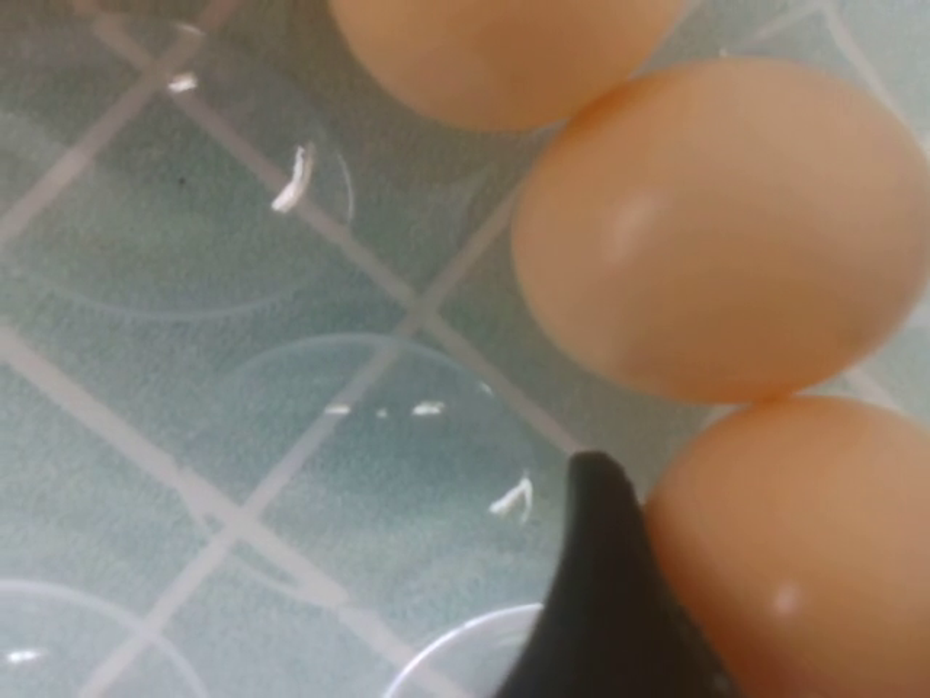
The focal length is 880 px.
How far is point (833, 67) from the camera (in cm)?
14.6
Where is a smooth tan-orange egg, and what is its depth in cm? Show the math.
Position in the image: (721, 229)
Opposite edges: (721, 61), (721, 402)
Apparent size = 402 - 61 = 341 px
Actual size ≈ 4.2 cm
Depth = focal length × actual size / apparent size = 880 × 4.2 / 341 = 10.8 cm
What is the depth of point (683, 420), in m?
0.141
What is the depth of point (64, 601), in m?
0.120
